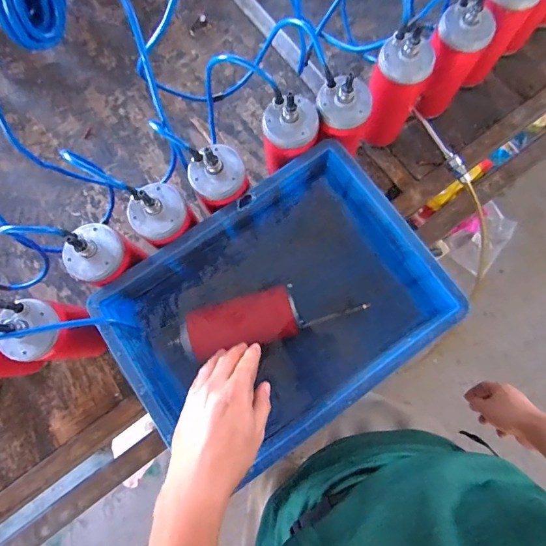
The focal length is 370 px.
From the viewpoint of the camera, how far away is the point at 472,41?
0.508 meters

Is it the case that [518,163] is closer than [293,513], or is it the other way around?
[293,513]

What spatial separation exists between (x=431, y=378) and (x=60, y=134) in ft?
4.227

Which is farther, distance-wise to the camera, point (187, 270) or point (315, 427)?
point (187, 270)

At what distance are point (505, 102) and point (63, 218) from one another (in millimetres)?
814

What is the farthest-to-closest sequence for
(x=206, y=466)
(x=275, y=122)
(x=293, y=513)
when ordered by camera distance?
(x=275, y=122) → (x=293, y=513) → (x=206, y=466)

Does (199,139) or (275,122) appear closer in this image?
(275,122)

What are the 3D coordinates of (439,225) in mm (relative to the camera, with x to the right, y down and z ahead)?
(278, -79, 615)

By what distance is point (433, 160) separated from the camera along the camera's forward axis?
0.652 metres

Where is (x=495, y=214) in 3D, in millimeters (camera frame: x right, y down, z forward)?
(828, -219, 1371)

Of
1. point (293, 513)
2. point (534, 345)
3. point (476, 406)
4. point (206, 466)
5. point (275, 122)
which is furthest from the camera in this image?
point (534, 345)

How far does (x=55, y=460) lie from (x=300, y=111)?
626mm

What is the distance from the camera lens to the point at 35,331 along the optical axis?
430mm

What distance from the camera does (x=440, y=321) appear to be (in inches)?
17.75

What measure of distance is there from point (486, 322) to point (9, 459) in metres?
1.394

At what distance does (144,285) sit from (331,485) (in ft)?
1.145

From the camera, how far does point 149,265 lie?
1.595 feet

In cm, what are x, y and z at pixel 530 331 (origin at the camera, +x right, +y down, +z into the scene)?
(90.9, 20.8, 130.1)

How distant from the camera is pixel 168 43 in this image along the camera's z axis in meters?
0.695

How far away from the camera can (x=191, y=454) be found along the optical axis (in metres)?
0.330

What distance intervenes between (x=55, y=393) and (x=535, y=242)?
155.5 centimetres

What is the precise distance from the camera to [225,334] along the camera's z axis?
0.533 meters

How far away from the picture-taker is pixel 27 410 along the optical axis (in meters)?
0.578
